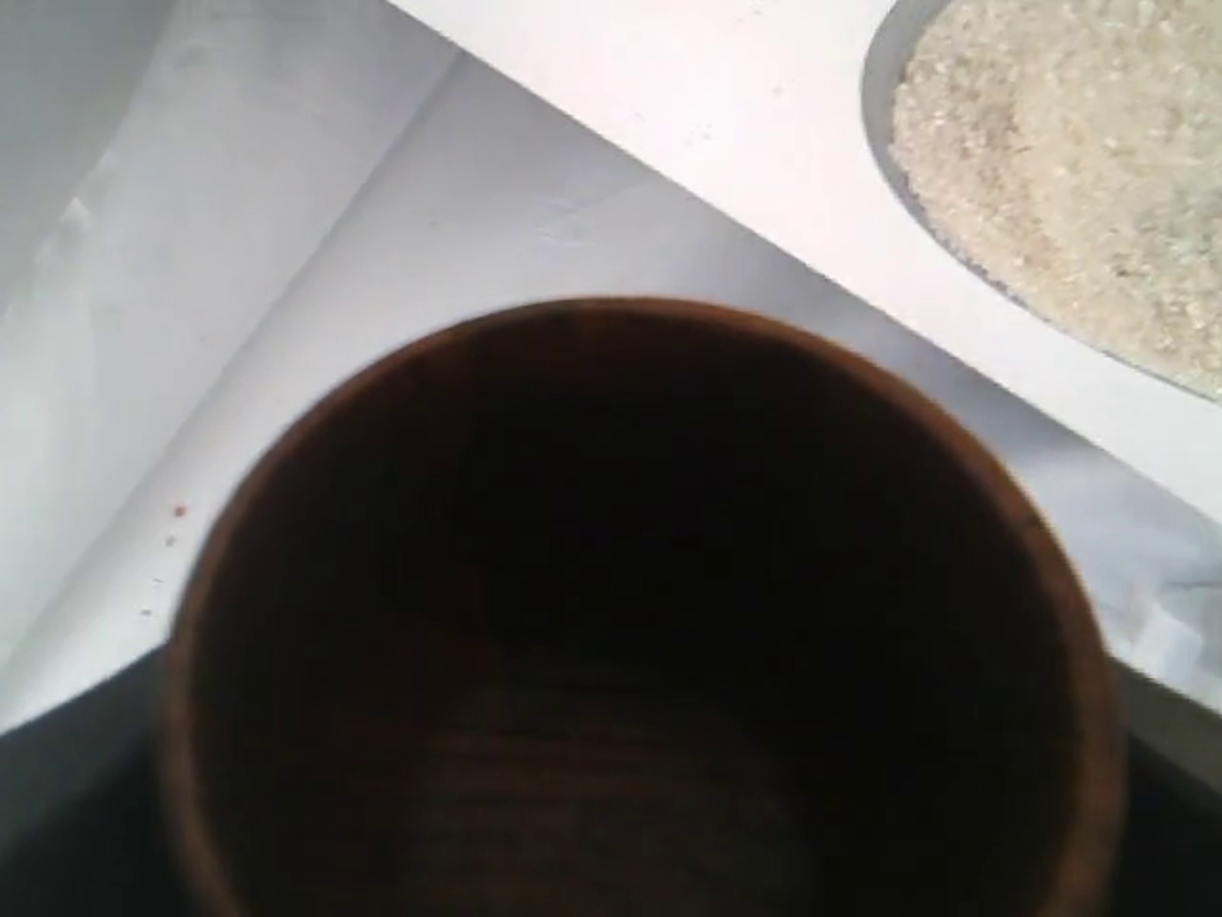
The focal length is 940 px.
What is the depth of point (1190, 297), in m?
0.271
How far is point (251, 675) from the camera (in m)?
0.082
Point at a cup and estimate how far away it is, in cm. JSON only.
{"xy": [558, 644], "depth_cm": 12.1}
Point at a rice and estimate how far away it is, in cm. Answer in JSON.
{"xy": [1058, 148], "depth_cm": 23.3}
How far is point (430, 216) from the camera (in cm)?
69.8
